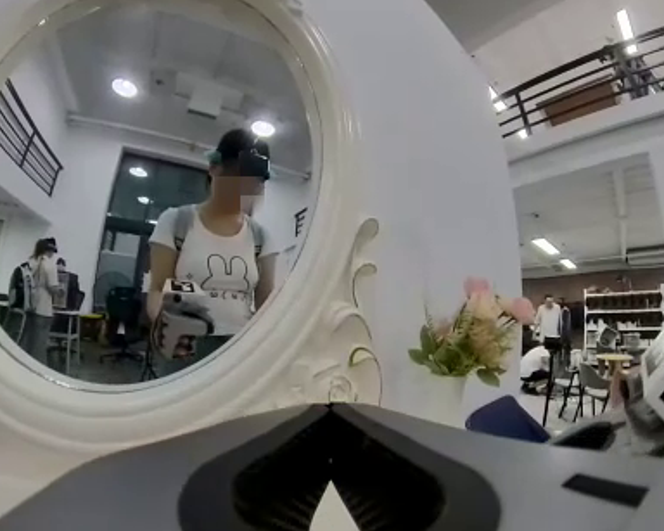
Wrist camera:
### What's the camera's distance to point (516, 59), in m? Format: JSON
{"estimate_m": 3.179}

### Estimate, in the real 3D scene, the distance from point (445, 358) to point (504, 409). (in m) Format: JSON
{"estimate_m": 0.502}

### How far is point (445, 358) from me, looking through this camera, in m? Format: JSON
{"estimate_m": 0.324}

